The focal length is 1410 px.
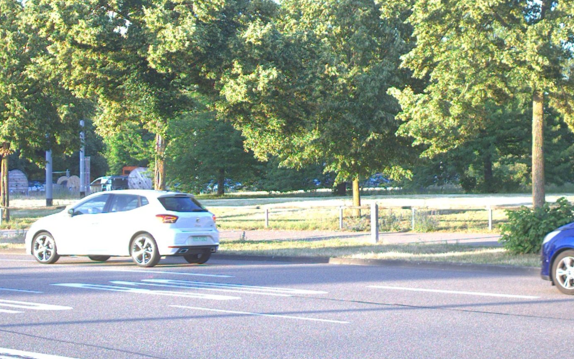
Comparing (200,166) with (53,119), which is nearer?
(53,119)

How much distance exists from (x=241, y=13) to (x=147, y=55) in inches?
97.8

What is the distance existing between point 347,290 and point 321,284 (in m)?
1.20

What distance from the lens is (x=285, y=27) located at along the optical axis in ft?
109

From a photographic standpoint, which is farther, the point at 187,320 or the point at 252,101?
the point at 252,101

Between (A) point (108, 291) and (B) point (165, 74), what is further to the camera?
(B) point (165, 74)

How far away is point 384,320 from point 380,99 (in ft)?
73.3

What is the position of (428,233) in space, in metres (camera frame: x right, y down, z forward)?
(3.56, 1.36, 35.60)

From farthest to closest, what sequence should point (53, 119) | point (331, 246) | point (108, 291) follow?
point (53, 119), point (331, 246), point (108, 291)

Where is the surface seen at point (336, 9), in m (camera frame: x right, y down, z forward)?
(1.36, -4.63, 38.92)

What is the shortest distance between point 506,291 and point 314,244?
40.0 ft

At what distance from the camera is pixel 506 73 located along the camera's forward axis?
27.5 m

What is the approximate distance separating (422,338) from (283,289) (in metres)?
6.57

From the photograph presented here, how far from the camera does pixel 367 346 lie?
520 inches

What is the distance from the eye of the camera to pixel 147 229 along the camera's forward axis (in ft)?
85.9

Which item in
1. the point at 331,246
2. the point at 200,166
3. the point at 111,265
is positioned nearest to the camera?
the point at 111,265

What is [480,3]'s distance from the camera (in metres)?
25.5

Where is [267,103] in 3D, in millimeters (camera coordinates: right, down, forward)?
(-466, -1839, 34618)

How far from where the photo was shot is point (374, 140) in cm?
3793

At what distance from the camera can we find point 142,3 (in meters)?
32.9

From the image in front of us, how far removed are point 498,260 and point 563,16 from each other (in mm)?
4576

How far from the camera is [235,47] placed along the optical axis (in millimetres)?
32898

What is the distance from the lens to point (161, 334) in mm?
14125
